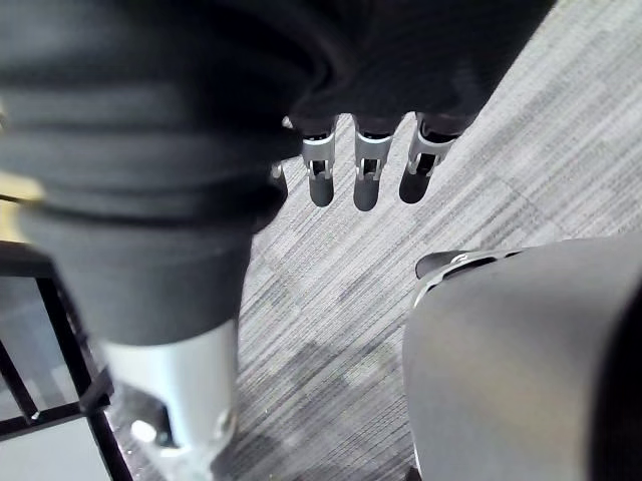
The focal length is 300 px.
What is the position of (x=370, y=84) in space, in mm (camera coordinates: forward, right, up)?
(74, 14, 41)

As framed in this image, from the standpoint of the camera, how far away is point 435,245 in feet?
1.718

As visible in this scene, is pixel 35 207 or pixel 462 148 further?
pixel 462 148

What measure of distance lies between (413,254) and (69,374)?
3.277 ft

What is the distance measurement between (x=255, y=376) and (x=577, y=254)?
63.0 cm

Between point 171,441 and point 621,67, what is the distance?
28.34 inches

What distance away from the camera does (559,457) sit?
0.268 ft

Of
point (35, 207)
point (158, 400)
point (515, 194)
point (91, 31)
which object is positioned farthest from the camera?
point (515, 194)

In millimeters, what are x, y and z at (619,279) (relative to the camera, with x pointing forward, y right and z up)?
(92, 94, -8)

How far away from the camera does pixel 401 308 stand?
535 millimetres

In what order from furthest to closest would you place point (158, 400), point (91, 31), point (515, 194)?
point (515, 194)
point (158, 400)
point (91, 31)

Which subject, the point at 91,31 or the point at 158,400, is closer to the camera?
the point at 91,31

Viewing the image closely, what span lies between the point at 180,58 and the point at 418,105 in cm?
6.6

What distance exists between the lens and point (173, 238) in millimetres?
57

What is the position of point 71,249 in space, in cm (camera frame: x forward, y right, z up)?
(6.1, -5.0, 0.1)

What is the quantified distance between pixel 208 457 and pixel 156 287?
0.074m

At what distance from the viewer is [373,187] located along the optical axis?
0.189m

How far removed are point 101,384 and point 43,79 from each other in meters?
0.983

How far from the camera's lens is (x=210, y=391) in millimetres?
91

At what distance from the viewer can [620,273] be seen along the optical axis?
0.306ft

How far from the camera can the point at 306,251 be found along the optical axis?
2.019 ft

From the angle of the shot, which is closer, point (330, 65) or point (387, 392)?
point (330, 65)

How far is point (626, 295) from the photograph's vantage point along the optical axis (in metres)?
0.089
